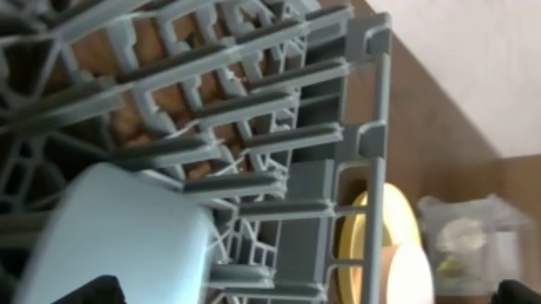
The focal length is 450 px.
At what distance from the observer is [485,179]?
96.6 centimetres

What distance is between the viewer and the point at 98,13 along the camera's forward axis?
21.9cm

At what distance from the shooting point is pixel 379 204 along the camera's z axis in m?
0.322

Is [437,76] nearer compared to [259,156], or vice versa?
[259,156]

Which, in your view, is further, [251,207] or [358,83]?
[358,83]

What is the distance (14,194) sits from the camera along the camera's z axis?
22.0 centimetres

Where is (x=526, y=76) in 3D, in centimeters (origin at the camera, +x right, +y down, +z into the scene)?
(44.6, -13.2, 73.7)

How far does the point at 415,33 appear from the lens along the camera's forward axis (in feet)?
2.143

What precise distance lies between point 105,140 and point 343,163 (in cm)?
17.9

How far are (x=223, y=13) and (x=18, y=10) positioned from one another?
16.2cm

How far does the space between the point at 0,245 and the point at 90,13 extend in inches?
4.46

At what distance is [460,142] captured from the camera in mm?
850

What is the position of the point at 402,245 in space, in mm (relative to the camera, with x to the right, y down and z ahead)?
(141, 99, 467)

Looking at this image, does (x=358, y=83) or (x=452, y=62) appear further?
(x=452, y=62)

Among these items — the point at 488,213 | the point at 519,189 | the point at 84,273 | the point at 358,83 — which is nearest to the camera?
the point at 84,273

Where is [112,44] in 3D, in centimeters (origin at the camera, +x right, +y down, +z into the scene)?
(-9.3, -6.4, 27.1)

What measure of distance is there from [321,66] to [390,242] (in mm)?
295

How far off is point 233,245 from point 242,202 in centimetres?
3.3

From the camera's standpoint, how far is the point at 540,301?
0.253ft

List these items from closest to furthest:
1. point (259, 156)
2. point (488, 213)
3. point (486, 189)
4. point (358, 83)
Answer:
point (259, 156), point (358, 83), point (488, 213), point (486, 189)

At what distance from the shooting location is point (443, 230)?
644 millimetres

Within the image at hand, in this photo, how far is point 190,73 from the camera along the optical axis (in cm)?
25.1

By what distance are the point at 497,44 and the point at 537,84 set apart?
0.559 feet
